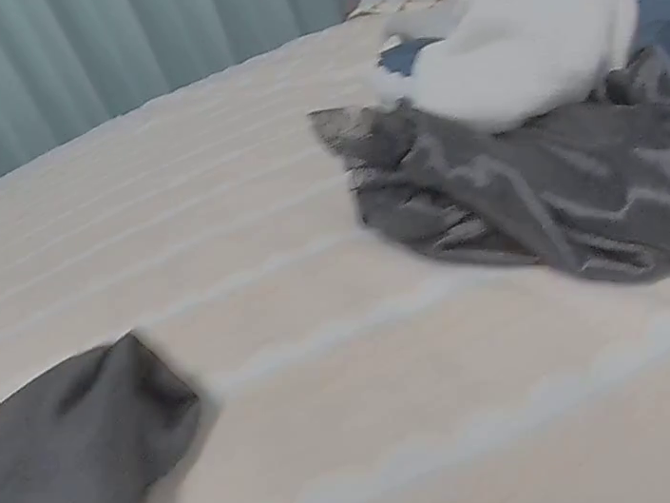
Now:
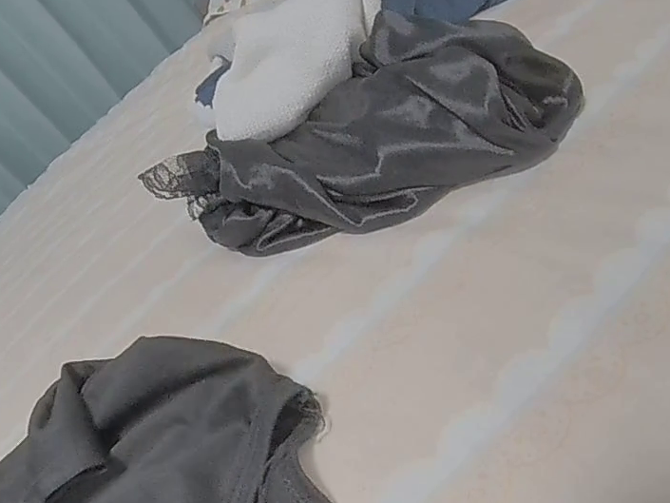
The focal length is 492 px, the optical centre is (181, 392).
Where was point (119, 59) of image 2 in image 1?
[247, 25]
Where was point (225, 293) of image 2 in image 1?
[377, 290]
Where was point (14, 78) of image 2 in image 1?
[137, 6]
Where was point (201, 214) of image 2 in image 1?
[363, 187]
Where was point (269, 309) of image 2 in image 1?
[443, 328]
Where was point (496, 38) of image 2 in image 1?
out of view
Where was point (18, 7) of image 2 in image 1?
out of view
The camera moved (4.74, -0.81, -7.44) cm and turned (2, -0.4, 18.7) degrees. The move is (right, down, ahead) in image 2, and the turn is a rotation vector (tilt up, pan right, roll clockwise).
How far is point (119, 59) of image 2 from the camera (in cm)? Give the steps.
Same point in image 1: (247, 25)
Lens distortion: too large to triangulate
Depth by eye ≈ 129.0 cm
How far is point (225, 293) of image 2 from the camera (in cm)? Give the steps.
Same point in image 1: (377, 290)
Lens distortion: too large to triangulate
Depth by eye ≈ 29.5 cm
